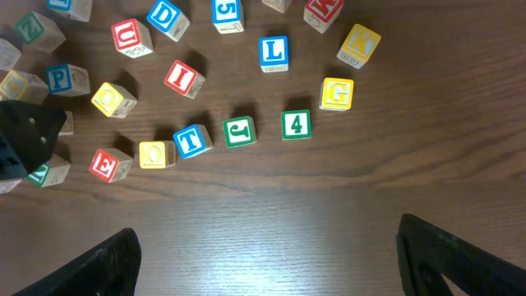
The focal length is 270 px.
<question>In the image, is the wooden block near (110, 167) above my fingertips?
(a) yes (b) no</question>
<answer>a</answer>
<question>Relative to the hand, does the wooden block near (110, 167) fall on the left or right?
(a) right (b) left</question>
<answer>b</answer>
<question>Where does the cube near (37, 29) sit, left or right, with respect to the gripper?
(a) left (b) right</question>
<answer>a</answer>
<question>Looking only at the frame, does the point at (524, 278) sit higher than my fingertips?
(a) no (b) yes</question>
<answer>a</answer>
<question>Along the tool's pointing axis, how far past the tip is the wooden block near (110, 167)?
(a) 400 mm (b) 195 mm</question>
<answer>b</answer>
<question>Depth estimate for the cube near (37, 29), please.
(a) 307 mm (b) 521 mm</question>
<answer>a</answer>
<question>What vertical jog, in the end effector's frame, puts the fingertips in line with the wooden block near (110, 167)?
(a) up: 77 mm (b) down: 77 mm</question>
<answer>b</answer>
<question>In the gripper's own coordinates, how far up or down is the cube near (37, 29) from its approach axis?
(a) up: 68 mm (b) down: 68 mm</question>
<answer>a</answer>
